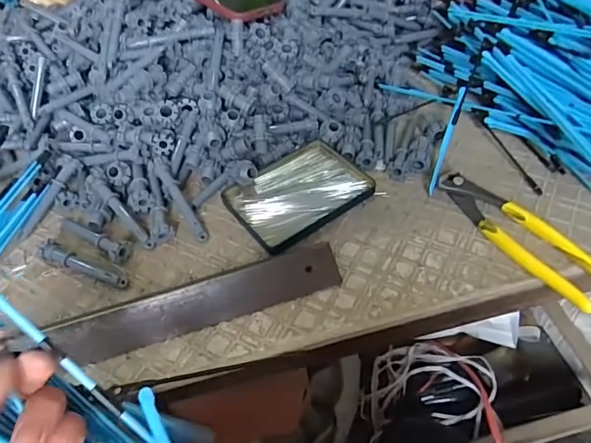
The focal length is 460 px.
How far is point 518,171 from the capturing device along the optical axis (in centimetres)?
44.9

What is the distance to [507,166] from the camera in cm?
45.6

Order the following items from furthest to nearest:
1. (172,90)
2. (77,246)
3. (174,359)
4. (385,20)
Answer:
(385,20), (172,90), (77,246), (174,359)

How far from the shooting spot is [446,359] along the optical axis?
1059mm

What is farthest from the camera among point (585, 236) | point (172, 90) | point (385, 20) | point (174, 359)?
point (385, 20)

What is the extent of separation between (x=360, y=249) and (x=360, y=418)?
0.701 metres

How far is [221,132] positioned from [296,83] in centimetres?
10.1

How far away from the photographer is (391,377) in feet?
3.420

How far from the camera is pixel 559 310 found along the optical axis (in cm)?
110.0

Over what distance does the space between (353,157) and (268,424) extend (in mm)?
747

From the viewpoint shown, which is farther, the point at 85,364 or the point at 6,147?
the point at 6,147

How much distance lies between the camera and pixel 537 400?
1.085m

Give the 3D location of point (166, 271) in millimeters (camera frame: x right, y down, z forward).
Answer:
(-115, 45, 409)

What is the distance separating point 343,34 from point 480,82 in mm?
178

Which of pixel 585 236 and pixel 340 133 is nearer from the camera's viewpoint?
pixel 585 236

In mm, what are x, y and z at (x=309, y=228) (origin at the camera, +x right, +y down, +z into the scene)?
(13, 6, 423)

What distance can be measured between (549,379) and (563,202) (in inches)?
32.70

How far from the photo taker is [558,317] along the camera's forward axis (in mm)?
1103

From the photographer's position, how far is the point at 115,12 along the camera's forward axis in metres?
0.543

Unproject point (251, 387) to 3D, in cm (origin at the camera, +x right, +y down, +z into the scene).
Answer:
(-9.8, 37.2, 102.8)

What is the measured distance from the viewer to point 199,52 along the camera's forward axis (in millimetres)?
518

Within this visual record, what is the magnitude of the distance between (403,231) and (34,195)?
370 millimetres

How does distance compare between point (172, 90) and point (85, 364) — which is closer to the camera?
point (85, 364)
